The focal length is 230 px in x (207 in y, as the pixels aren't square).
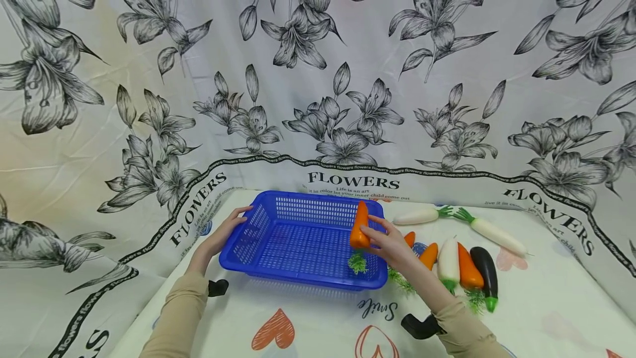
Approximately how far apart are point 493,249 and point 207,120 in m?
0.874

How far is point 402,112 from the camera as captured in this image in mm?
595

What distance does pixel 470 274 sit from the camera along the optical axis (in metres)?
0.529

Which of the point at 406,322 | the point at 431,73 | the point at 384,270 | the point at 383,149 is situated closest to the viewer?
the point at 406,322

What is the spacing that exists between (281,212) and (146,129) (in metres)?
0.389

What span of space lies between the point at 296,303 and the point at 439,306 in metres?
0.290

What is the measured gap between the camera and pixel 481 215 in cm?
71.9

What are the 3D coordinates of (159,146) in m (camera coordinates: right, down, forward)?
(-0.387, -0.084, 0.546)

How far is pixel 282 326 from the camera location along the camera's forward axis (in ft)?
1.515

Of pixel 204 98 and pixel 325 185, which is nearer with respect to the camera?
pixel 204 98

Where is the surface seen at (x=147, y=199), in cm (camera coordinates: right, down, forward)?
(-37.6, 4.9, 49.5)

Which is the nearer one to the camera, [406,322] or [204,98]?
[406,322]

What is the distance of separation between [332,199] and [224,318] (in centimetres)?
38.4

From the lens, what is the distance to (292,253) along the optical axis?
0.605 m

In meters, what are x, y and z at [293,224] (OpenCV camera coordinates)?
(-0.092, 0.149, 0.687)

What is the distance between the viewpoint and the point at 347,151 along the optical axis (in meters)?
0.688

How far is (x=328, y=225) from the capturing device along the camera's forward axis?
2.257 feet

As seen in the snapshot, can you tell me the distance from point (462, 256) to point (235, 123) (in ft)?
2.374

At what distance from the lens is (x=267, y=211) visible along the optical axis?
67.0cm

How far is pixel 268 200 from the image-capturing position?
66.9 centimetres

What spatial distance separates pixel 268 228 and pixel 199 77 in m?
0.475

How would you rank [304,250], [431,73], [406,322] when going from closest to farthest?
[406,322], [431,73], [304,250]
